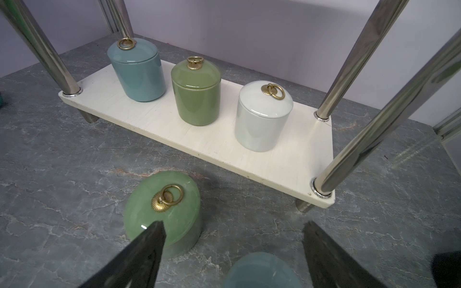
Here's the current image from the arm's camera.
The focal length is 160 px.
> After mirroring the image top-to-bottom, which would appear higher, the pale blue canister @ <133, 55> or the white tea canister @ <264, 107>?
the white tea canister
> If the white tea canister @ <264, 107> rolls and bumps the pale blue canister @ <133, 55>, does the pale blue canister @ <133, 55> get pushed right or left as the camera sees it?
left
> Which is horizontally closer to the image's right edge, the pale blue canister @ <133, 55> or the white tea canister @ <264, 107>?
the white tea canister
